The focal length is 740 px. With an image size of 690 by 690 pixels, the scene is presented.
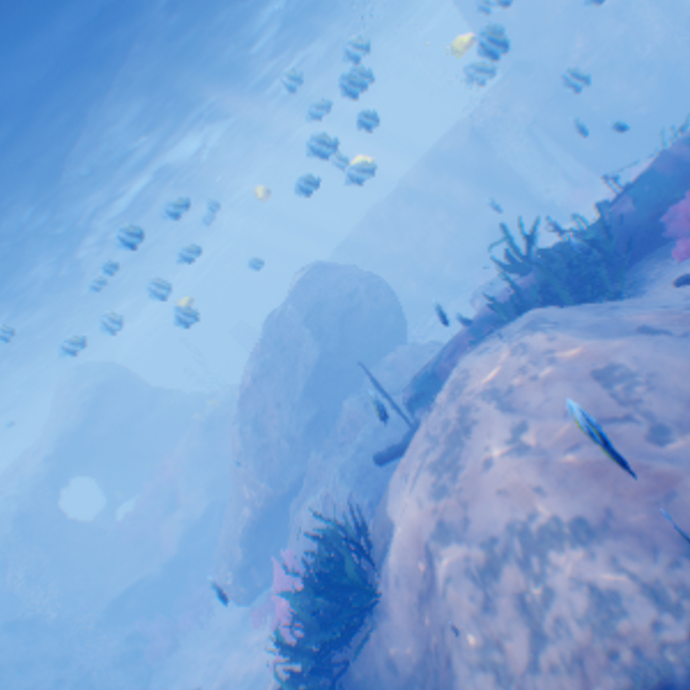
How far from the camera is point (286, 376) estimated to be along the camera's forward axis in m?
21.3

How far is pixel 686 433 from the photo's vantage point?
676 cm

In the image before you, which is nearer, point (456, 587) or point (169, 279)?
point (456, 587)

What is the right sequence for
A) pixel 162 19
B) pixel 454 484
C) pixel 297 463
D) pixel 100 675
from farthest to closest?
pixel 100 675 > pixel 297 463 > pixel 162 19 > pixel 454 484

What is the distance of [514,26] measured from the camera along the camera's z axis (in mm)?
31258

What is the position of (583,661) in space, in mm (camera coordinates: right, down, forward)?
(1961, 2608, 6297)

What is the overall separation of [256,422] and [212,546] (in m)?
10.6

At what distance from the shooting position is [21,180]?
1850cm

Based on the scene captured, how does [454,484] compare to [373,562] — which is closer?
[454,484]

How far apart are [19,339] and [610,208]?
28586 millimetres

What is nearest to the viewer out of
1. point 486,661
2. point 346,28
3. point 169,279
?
point 486,661

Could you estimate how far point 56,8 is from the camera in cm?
1326

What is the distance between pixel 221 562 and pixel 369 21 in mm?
28116

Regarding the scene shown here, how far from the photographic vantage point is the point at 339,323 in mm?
23419

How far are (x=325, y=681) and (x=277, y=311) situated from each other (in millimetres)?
15284

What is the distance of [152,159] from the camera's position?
26327 mm

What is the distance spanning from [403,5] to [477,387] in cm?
3752

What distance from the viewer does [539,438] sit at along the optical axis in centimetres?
740

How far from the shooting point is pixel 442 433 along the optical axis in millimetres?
8462

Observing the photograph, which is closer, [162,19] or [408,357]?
[162,19]

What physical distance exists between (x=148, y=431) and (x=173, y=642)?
1350 centimetres

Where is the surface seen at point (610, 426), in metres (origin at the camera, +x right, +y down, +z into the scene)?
(2.49, 0.75, 7.07)

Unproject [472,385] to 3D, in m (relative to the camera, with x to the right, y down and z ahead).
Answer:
(1.45, 0.45, 8.56)
